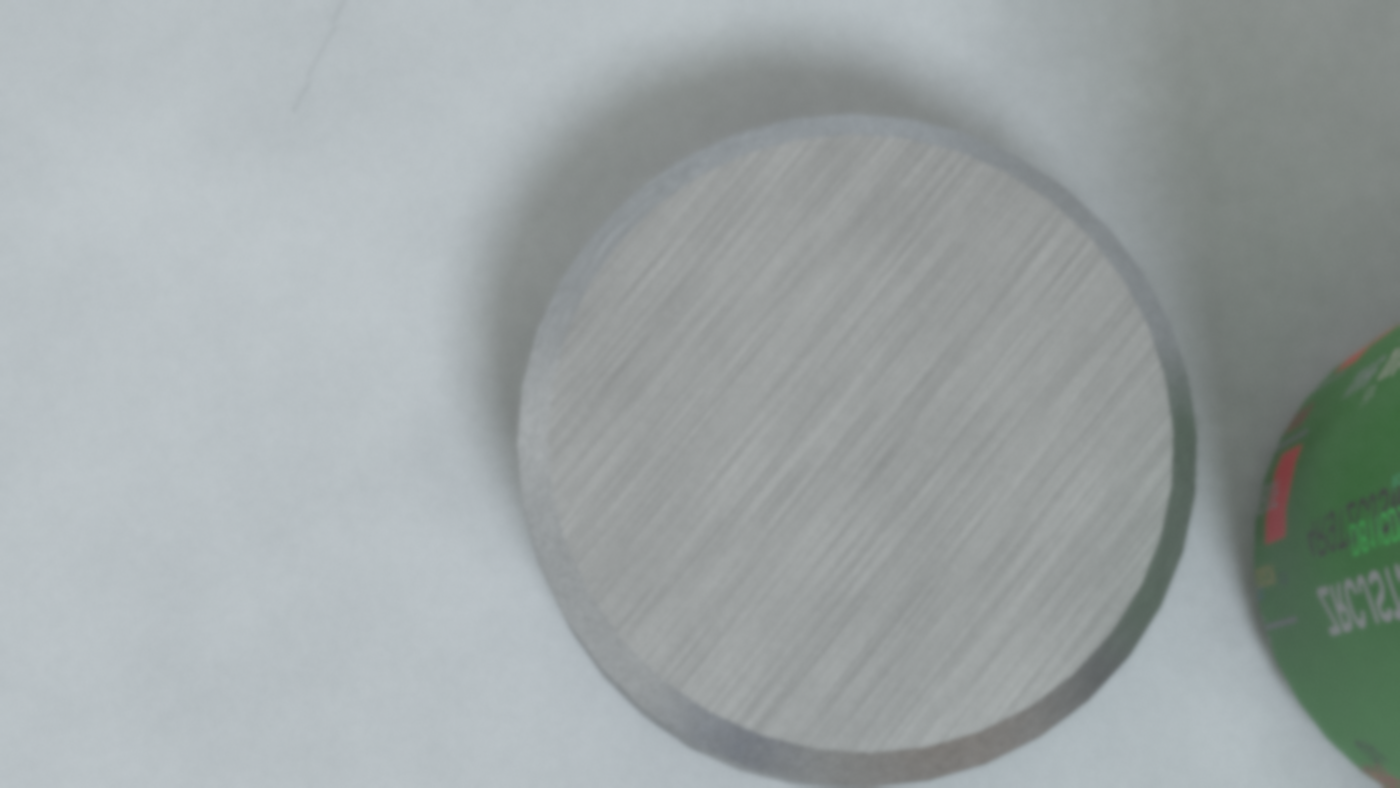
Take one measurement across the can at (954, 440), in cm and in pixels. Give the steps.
True span ≈ 8.4 cm
Endpoints: (520, 484), (1194, 417)
Apparent span = sqrt((1194 - 520)^2 + (484 - 417)^2) = 677 px
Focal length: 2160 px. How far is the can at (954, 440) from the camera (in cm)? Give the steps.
Distance = focal length * true span / apparent span = 2160 * 8.4 / 677 = 26.8 cm
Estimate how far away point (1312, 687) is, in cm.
28.1
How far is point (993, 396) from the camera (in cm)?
26.7
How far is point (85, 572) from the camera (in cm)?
29.6
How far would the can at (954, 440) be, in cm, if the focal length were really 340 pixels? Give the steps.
Distance = focal length * true span / apparent span = 340 * 8.4 / 677 = 4.2 cm
